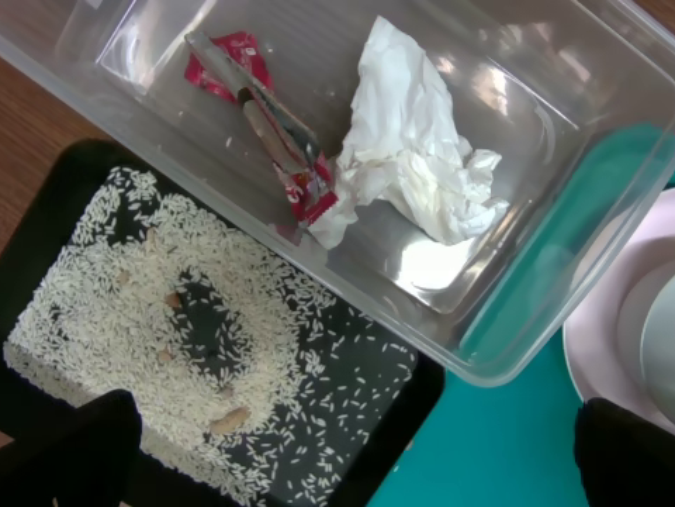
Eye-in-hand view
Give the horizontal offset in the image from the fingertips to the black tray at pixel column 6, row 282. 23.1 cm to the left.
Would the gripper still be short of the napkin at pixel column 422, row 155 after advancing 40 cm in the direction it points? No.
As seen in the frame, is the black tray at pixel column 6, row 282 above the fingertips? Yes.
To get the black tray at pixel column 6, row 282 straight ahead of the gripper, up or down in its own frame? Down.
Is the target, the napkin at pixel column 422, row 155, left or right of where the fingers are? Right.
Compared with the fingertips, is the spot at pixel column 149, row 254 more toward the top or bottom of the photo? Top.
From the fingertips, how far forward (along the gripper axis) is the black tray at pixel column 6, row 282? 18.6 cm.
